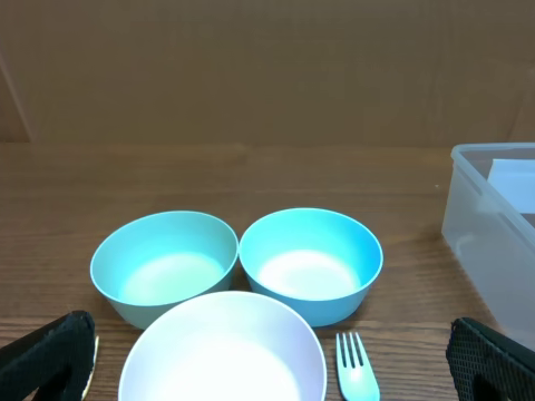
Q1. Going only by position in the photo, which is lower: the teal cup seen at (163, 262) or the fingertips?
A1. The fingertips.

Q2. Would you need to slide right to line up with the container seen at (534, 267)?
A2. Yes.

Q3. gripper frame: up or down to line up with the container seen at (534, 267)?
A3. Down.

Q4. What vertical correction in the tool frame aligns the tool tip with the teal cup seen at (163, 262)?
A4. Down: 135 mm.

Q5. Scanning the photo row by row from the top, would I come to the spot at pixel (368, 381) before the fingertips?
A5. No.

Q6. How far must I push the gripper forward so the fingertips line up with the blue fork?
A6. About 98 mm.

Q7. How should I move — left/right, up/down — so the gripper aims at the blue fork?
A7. Right: 57 mm, down: 147 mm.

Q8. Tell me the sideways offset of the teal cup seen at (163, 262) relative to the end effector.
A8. Left: 108 mm.

